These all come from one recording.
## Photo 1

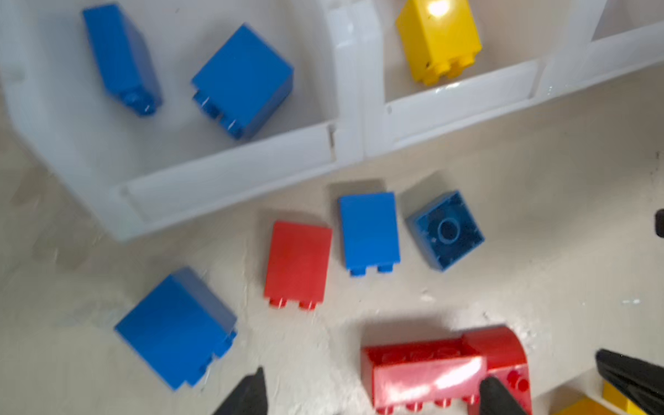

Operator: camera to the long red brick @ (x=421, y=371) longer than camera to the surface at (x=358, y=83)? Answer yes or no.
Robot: Yes.
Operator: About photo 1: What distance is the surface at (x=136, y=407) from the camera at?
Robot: I'd estimate 20.9 cm.
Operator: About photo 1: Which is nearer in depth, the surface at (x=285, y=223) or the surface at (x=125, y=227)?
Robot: The surface at (x=125, y=227) is closer to the camera.
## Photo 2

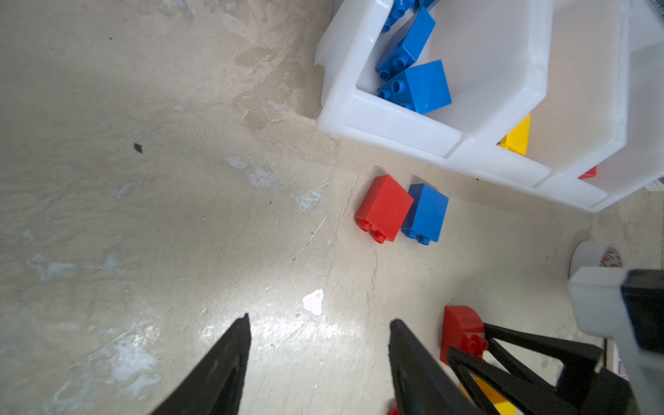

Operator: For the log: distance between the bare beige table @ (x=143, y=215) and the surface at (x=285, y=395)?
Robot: The distance is about 14.3 cm.
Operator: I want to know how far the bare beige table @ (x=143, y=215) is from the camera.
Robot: About 13.2 cm from the camera.
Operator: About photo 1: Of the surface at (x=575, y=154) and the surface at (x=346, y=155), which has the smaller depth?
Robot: Pretty sure it's the surface at (x=346, y=155).
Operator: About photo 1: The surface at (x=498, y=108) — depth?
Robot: The camera is 19.6 cm from the surface at (x=498, y=108).
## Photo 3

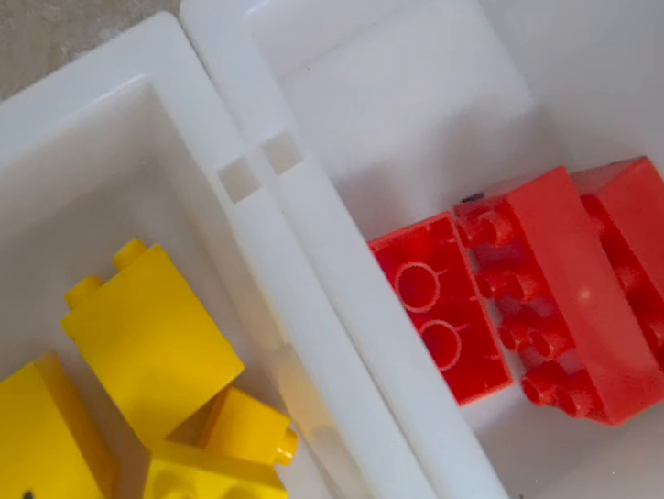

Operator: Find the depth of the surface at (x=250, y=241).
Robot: It's about 11.9 cm away.
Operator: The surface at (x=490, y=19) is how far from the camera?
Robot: The camera is 21.9 cm from the surface at (x=490, y=19).
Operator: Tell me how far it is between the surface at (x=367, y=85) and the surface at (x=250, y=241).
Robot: About 10.1 cm, straight-line.
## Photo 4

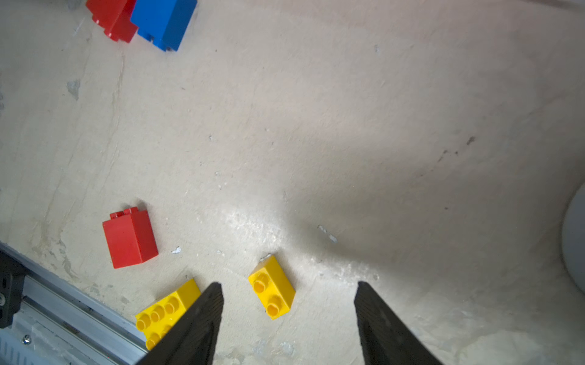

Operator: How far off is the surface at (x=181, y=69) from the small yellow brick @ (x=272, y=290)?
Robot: approx 17.0 cm
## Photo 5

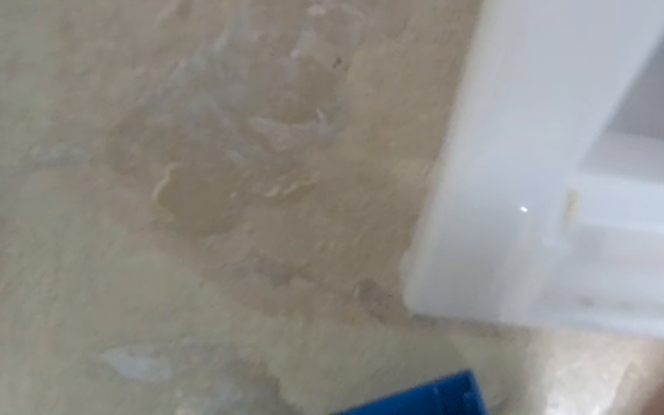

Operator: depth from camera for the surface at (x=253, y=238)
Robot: It's roughly 10.8 cm from the lens.
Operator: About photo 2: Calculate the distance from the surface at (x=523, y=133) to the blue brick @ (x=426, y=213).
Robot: 12.3 cm or so.
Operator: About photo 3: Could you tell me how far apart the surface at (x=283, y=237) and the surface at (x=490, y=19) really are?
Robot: I'd say 13.6 cm.
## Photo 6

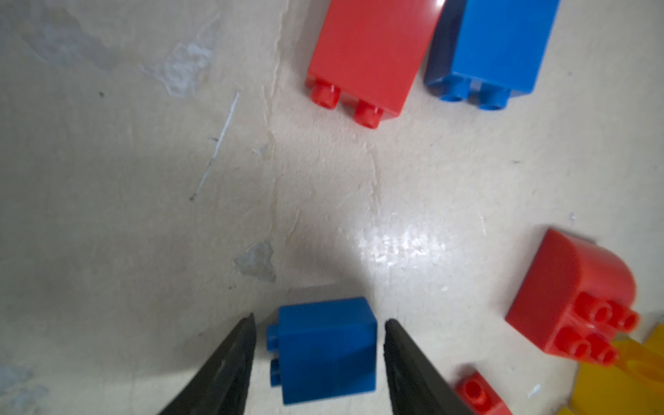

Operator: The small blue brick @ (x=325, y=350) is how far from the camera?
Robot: Looks like 9.0 cm.
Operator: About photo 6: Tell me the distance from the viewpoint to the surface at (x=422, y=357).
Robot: Around 7.2 cm.
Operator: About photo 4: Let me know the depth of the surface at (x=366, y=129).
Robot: That's 13.6 cm.
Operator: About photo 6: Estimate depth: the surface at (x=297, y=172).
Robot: Close to 9.0 cm.
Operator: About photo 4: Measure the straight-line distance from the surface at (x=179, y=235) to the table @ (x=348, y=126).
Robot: Best guess: 15.7 cm.
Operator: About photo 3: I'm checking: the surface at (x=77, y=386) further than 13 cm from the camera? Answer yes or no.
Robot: Yes.
